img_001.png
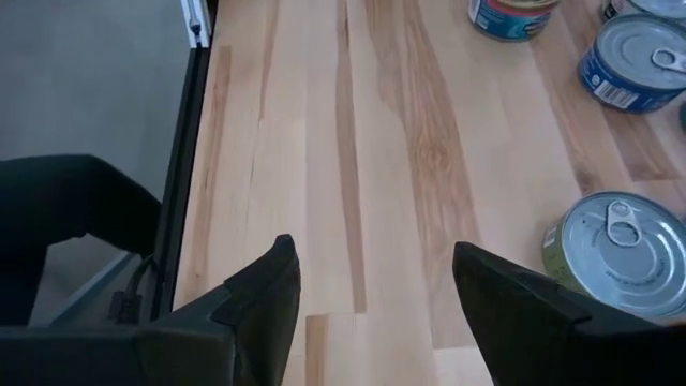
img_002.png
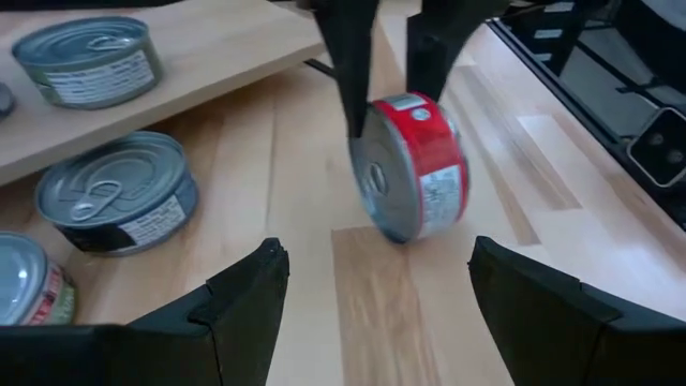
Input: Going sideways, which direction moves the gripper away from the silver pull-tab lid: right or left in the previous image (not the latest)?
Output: left
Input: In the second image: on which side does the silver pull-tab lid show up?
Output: left
